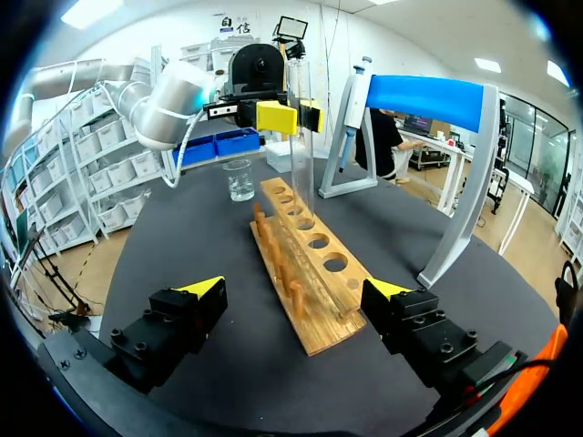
Along the viewing direction, how far away is the surface at x=370, y=269 (cm)? Answer: About 24.7 cm from the camera.
what's the real distance the surface at x=370, y=269 to the surface at x=331, y=86
[cm] Answer: I get 272.9 cm.
Is the surface at x=199, y=224 nearer to the camera than the surface at x=284, y=178, or the other way round? Answer: That's the surface at x=199, y=224.
i need the depth for the surface at x=213, y=155
[cm] Answer: Its depth is about 161.7 cm.
What distance is the surface at x=331, y=86 from the camera at (cm)? Answer: 222.6 cm, roughly.
Work out how far the surface at x=153, y=308 is from the camera's viewpoint. [cm] Answer: Approximately 5.7 cm.
